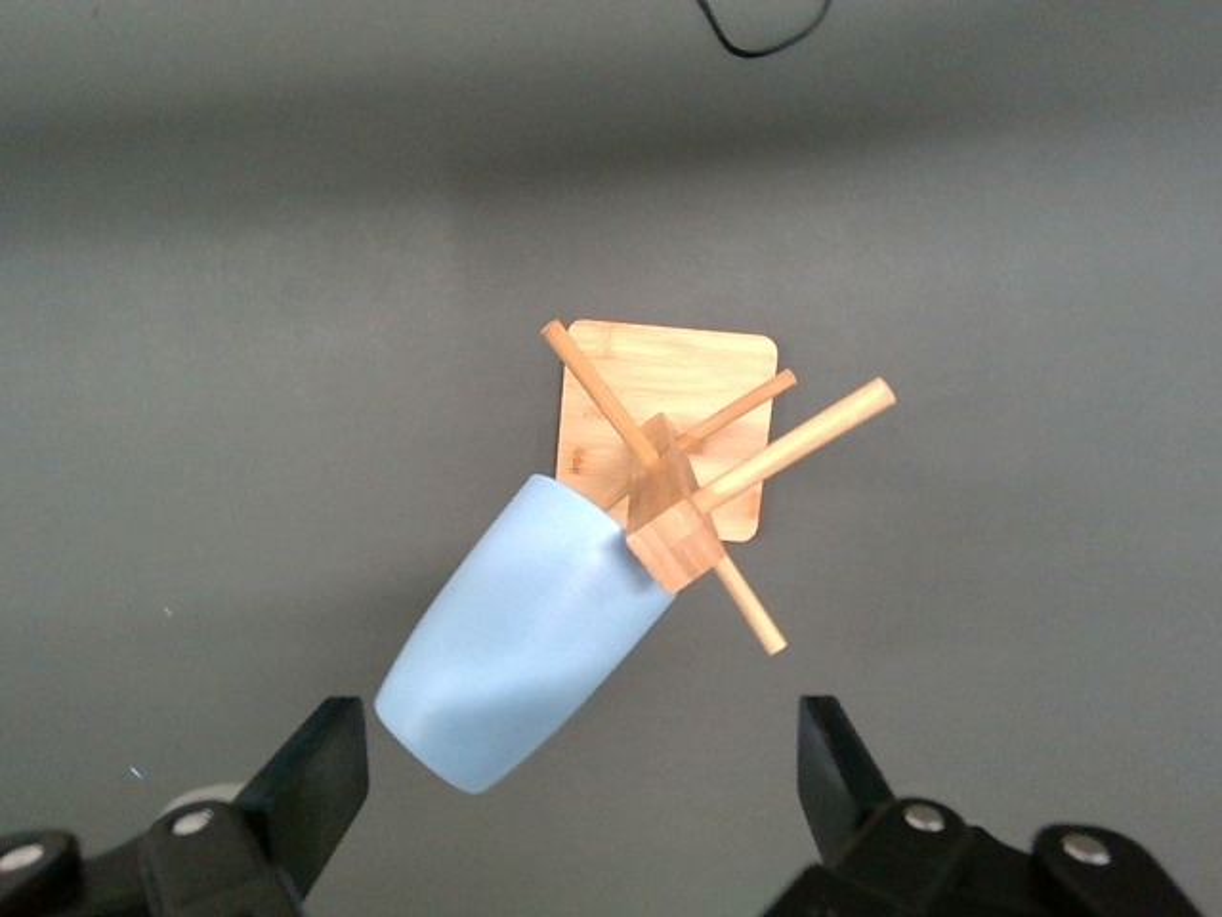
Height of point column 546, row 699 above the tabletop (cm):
32.9
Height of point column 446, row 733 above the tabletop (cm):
34.2
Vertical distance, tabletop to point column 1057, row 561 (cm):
0.0
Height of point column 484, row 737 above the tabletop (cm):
33.8
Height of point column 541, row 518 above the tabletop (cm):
31.4
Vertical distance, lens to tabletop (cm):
58.3
